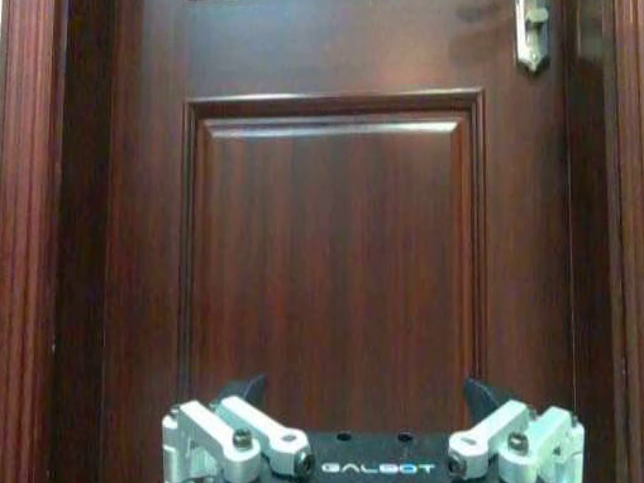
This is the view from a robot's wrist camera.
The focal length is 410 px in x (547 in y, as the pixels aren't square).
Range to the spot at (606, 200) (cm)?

47.0

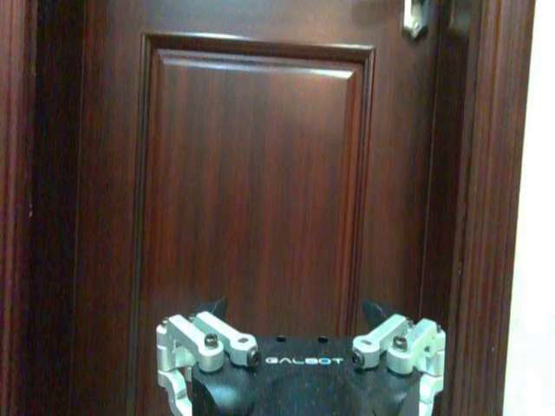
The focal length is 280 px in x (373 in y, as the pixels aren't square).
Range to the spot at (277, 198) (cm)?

55.8

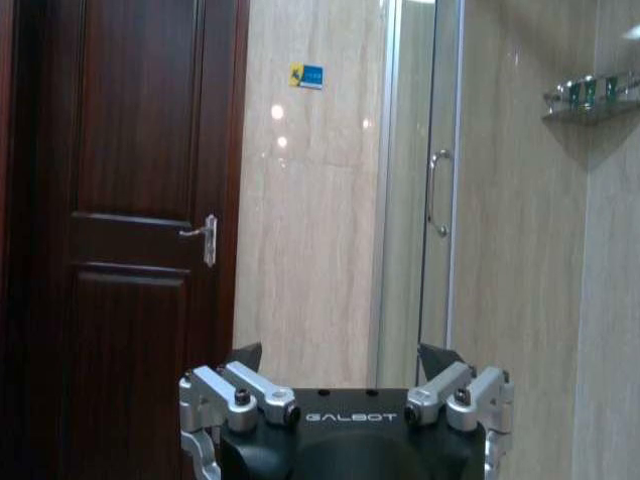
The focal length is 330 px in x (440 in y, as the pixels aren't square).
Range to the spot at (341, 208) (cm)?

126.4

